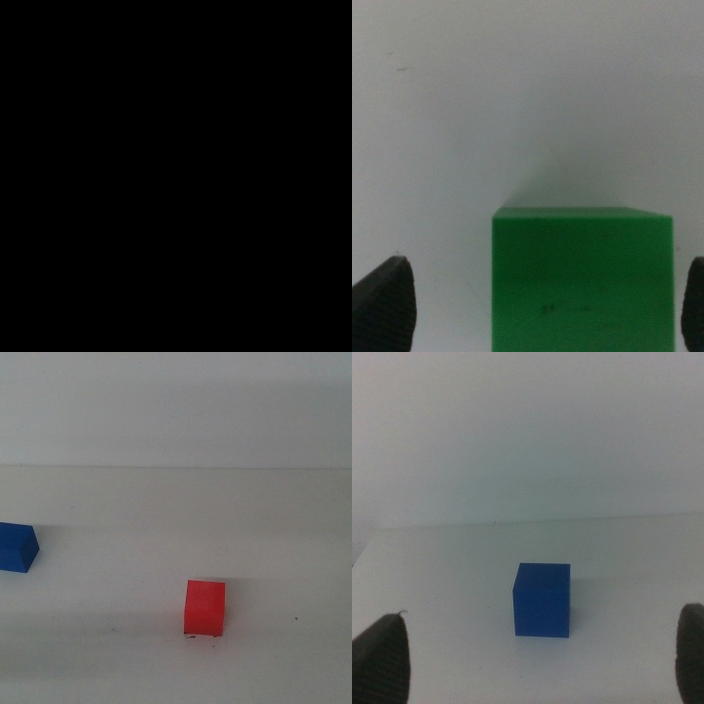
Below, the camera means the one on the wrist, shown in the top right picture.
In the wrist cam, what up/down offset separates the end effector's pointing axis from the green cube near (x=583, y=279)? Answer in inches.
Looks like 0.1 inches up.
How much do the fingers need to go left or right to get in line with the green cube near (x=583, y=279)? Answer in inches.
I'd say 0.4 inches right.
